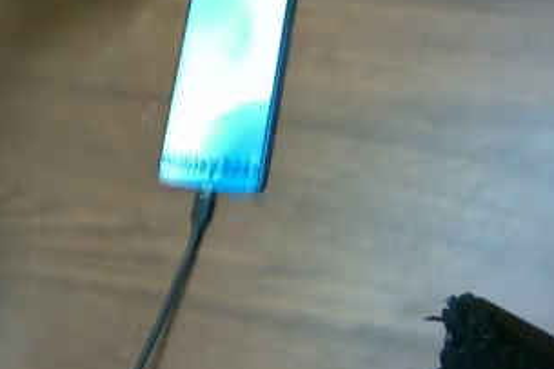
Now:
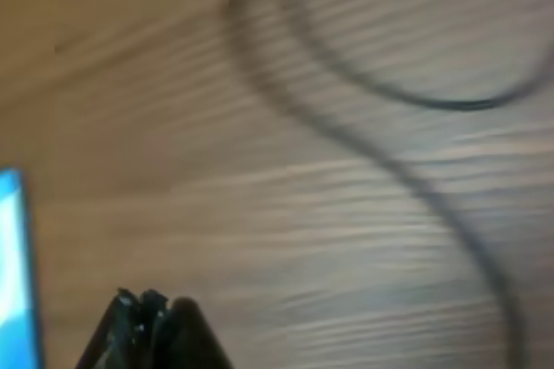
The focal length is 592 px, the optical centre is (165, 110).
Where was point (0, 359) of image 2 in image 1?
[223, 141]
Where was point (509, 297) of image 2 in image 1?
out of view
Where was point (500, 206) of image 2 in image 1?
out of view
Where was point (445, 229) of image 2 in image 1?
out of view
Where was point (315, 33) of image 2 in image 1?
out of view
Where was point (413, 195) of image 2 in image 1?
out of view
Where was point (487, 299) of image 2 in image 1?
out of view
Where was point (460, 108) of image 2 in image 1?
out of view
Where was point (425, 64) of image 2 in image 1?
out of view
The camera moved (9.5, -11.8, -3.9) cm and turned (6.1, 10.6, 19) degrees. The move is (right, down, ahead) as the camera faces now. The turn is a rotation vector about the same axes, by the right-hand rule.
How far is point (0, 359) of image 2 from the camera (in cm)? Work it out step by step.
Match in image 1: (223, 141)
Lens distortion: small
Corrected for the turn = (223, 141) rotated by (-6.1, -10.6, -19) degrees = (133, 201)
Disparity in y = 201 - 359 = -158 px
Pixels from centre = 201 - 110 = 91 px
Depth = (focal length · move down - pixels from centre · move ahead) / disparity = (592 · (-11.8) - 91 · (-3.9)) / (-158) = (-6985.6 - (-354.9)) / (-158) = -6630.7 / (-158) = 42.0 cm
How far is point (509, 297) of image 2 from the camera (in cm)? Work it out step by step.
Match in image 1: out of view, so can't triangulate
Estimated depth ≈ 29.6 cm
